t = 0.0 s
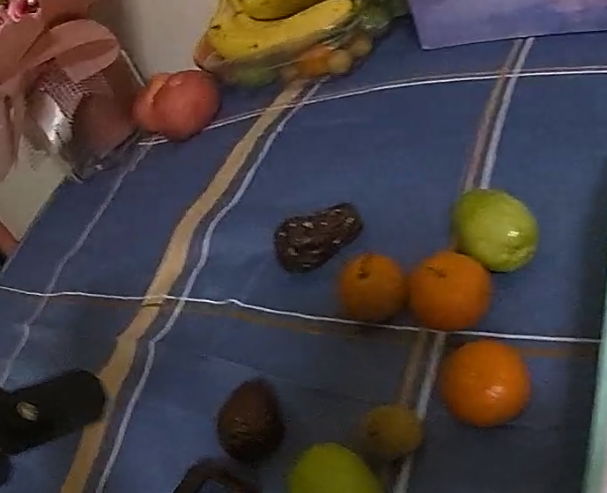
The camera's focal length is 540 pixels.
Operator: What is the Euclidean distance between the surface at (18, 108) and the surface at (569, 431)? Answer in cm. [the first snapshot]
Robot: 59.1 centimetres
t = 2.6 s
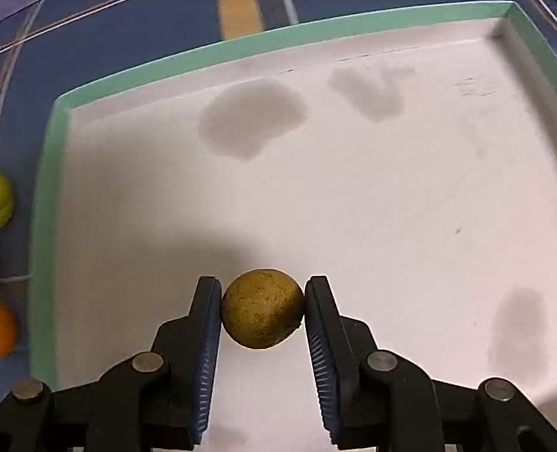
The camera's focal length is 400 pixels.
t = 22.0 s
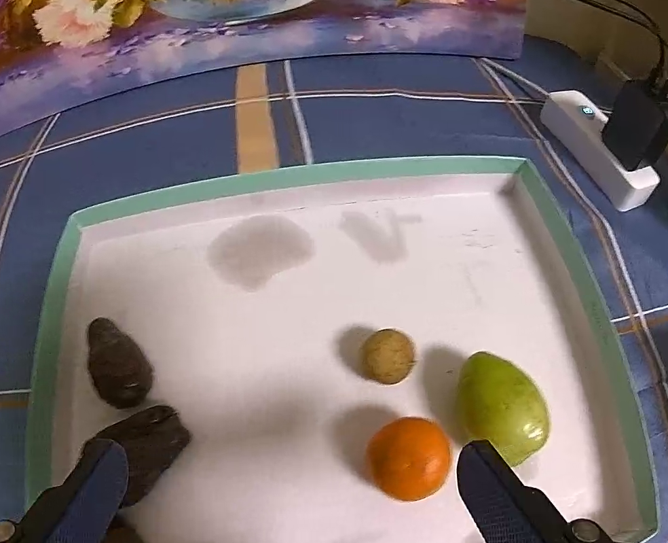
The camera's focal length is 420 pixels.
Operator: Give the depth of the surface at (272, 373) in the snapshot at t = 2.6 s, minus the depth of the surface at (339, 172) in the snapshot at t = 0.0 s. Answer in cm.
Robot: -21.6 centimetres
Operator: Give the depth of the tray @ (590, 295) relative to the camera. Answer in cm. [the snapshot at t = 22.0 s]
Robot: 19.7 centimetres
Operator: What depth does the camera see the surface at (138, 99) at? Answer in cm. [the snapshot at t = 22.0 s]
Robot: 33.2 centimetres
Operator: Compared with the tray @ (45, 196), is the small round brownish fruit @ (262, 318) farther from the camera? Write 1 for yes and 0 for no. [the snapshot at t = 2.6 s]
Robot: 0
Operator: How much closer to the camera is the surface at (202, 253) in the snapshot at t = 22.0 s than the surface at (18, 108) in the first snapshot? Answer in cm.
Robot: 29.4 centimetres
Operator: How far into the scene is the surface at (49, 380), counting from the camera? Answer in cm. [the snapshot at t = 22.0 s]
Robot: 16.9 centimetres
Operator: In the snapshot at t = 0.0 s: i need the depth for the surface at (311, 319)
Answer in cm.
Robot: 30.1 centimetres
